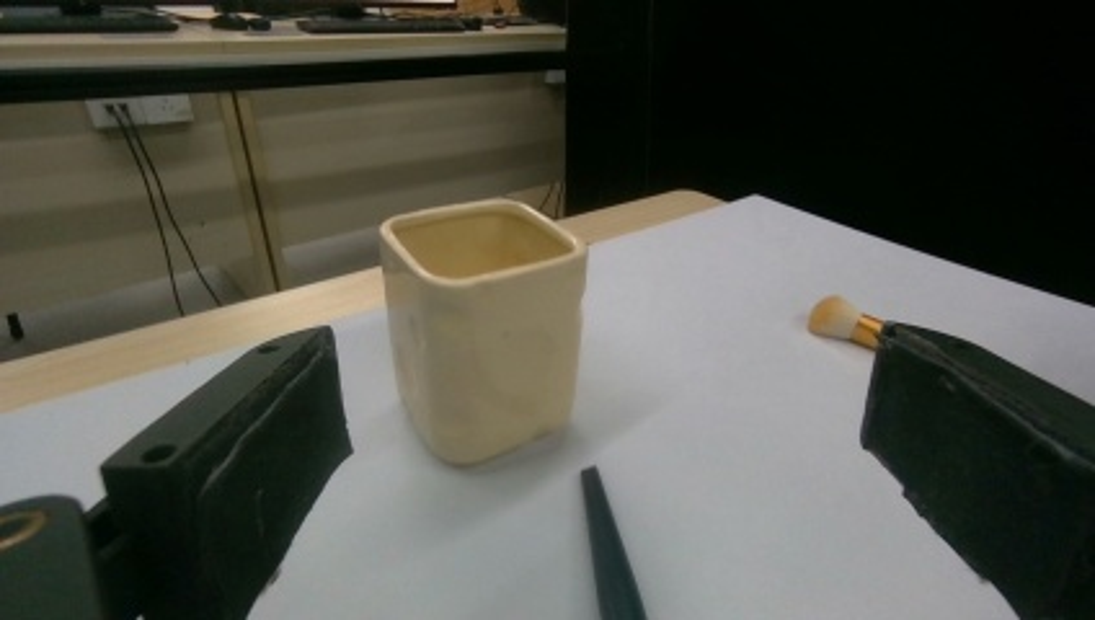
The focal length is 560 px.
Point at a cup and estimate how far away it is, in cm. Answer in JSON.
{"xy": [484, 326], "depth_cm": 23.8}
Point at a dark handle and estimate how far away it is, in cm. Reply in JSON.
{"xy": [613, 548], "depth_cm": 23.3}
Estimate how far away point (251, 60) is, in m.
0.911
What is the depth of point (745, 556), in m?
0.247
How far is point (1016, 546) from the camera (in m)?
0.065
